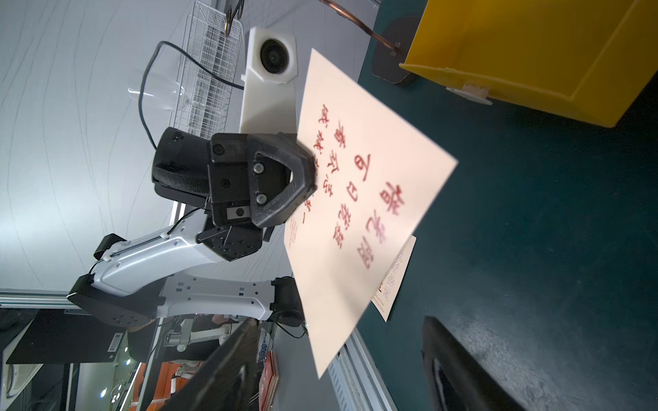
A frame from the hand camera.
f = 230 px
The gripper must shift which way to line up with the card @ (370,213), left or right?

right

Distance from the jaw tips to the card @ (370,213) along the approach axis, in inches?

0.6

